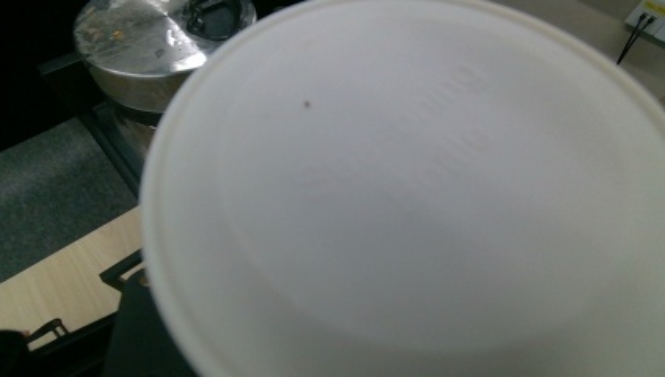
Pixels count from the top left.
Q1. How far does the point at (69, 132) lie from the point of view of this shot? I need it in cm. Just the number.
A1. 135.3

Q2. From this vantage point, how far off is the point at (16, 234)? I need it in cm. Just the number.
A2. 111.6

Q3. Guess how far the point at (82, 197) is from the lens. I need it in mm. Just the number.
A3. 1212

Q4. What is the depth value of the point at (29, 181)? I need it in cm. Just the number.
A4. 122.5

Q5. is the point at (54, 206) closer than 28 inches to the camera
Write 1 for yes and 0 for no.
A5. 0

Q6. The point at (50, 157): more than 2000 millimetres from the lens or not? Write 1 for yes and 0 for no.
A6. 0

